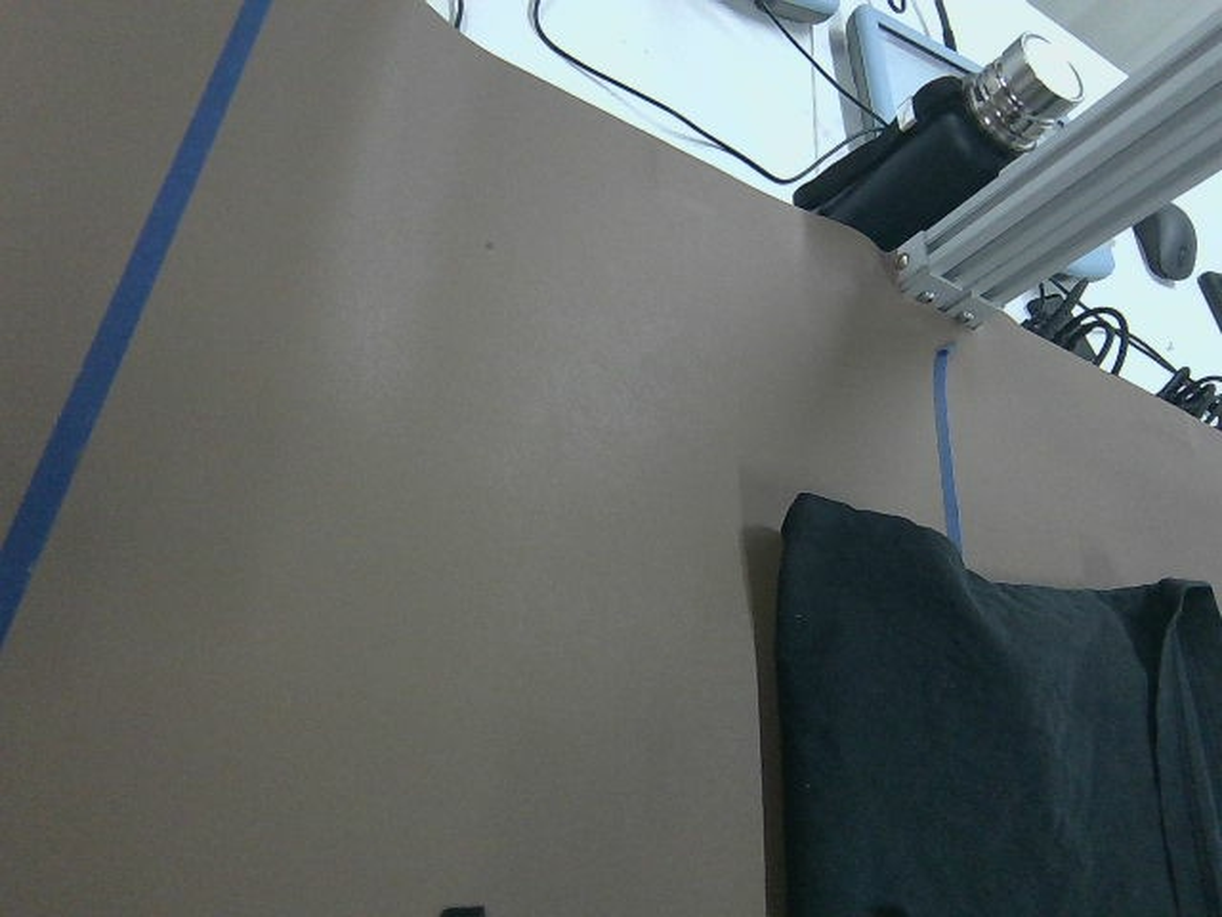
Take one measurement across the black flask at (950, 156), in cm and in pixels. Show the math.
Physical size ≈ 6.4 cm
Endpoints: (907, 102), (977, 190)
Apparent size = √((977 − 907)² + (190 − 102)²) = 112 px
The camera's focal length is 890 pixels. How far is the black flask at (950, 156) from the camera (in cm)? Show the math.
Distance = focal length × physical size ÷ apparent size = 890 × 6.4 ÷ 112 = 50.9 cm
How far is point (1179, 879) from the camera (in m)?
0.454
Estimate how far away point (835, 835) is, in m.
0.356
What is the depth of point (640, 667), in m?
0.352
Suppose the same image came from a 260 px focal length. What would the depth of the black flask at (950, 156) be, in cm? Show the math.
Distance = focal length × physical size ÷ apparent size = 260 × 6.4 ÷ 112 = 14.9 cm
